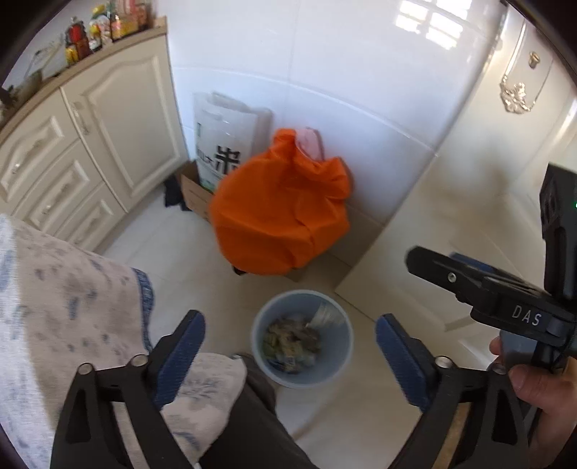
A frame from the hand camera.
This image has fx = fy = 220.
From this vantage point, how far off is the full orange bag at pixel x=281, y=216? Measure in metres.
0.552 m

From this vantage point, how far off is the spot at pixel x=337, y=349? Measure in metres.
0.580 m

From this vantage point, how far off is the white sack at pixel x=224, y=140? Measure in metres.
0.559 m

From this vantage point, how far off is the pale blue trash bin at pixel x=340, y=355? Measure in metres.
0.532 m

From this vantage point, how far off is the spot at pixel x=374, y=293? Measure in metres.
0.665 m

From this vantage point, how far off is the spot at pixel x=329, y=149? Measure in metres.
0.539 m

